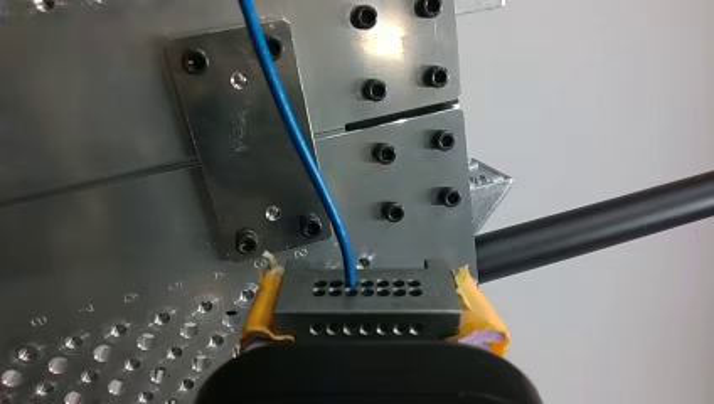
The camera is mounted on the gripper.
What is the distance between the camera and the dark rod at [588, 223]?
About 12.8 in.
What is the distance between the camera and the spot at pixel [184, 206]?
About 8.9 in.
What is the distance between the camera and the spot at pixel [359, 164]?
About 9.4 in.
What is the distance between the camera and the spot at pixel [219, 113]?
About 8.3 in.
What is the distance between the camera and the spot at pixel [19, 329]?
About 8.9 in.
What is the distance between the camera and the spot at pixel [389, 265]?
About 10.3 in.
